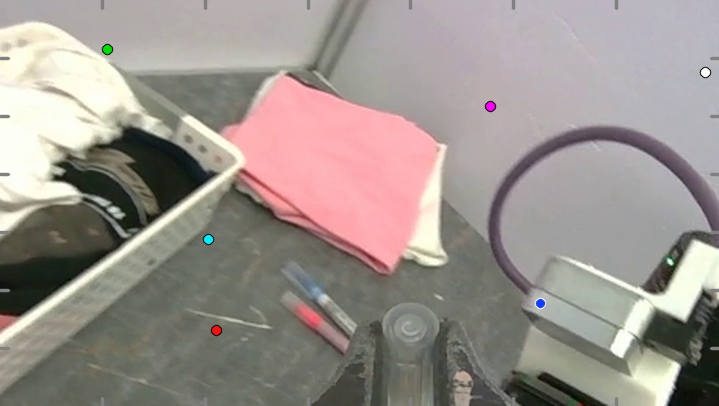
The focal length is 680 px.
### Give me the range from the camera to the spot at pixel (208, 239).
Around 60 cm.

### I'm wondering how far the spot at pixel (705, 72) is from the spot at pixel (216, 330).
Around 53 cm.

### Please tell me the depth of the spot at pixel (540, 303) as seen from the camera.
Around 23 cm.

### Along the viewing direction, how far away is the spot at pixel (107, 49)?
Around 74 cm.

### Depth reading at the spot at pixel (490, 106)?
Around 83 cm.

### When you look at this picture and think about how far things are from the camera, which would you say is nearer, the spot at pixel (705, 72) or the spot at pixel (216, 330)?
The spot at pixel (216, 330).

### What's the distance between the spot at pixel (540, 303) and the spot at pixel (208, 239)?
Around 42 cm.

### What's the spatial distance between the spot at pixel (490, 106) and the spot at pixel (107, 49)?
Around 43 cm.

